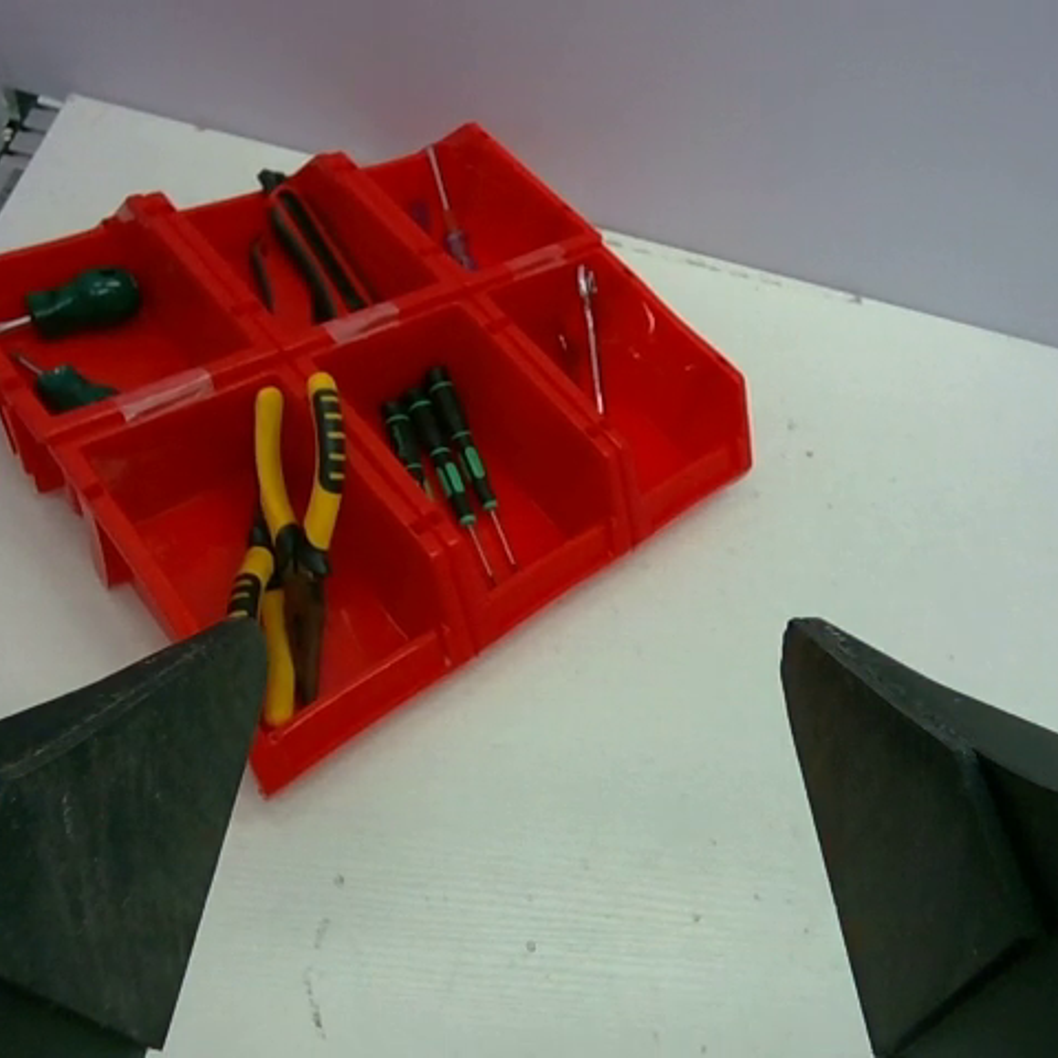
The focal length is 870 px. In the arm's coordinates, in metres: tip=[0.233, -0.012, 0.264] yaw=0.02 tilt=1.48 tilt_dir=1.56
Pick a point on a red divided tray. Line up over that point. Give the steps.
Red divided tray: at (155, 461)
Where the gripper would land: (355, 927)
Offset right in the image ≈ -0.125 m
Offset up in the image ≈ 0.197 m
Image right, in the arm's axes = (cos(yaw), sin(yaw)) = (cos(0.02), sin(0.02)) = (1.000, 0.020)
Image up, in the arm's axes = (-sin(yaw), cos(yaw)) = (-0.020, 1.000)
Move = offset right × image right + offset up × image up = -0.125 × (1.000, 0.020) + 0.197 × (-0.020, 1.000) = (-0.129, 0.195) m
Goal = tip + move = (0.233, -0.012) + (-0.129, 0.195) = (0.104, 0.183) m
Length of the move = √((-0.129)² + 0.195²) = 0.234 m
Already lined up (within 0.02 m)? 0.234 ≥ 0.02, so no
